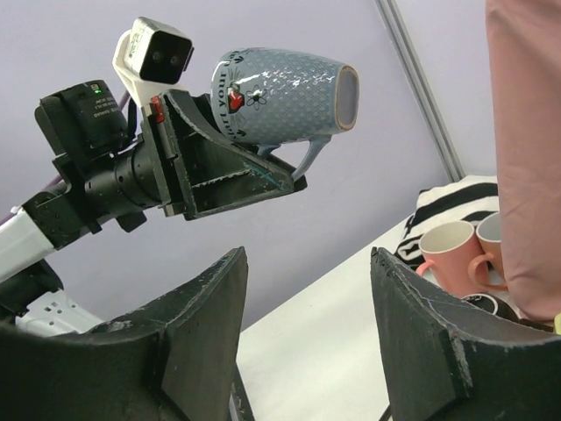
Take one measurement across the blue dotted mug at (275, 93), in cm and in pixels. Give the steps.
Physical span ≈ 9.5 cm
Edge pixels: (220, 59), (338, 133)
Span in the image = √((338 − 220)² + (133 − 59)²) = 139 px
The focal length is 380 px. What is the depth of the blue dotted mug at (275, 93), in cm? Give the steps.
Depth = focal length × physical span ÷ span in the image = 380 × 9.5 ÷ 139 = 26.0 cm
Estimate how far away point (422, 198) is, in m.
0.813
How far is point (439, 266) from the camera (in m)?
0.528
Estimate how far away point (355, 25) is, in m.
0.865
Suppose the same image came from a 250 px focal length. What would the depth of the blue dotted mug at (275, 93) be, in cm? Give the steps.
Depth = focal length × physical span ÷ span in the image = 250 × 9.5 ÷ 139 = 17.1 cm
